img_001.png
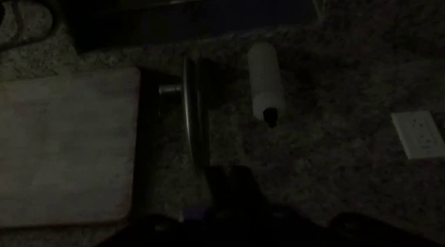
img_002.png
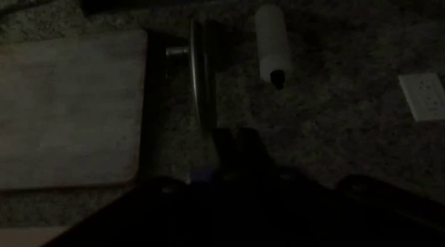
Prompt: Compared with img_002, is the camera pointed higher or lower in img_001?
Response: higher

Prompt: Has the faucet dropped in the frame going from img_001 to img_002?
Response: no

